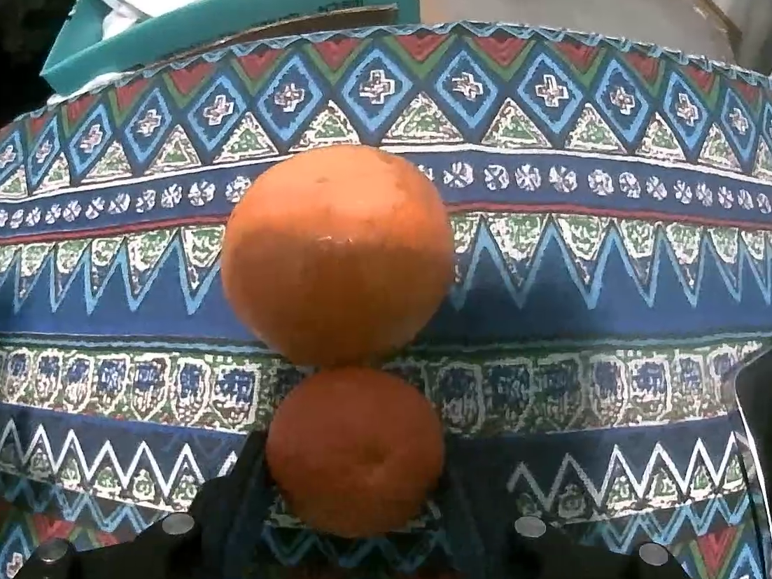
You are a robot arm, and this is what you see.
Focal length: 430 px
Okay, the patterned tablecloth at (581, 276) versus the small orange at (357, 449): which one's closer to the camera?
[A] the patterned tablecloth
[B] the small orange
B
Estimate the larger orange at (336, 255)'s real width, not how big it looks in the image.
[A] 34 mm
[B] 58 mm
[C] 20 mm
B
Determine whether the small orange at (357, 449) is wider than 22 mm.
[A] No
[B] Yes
B
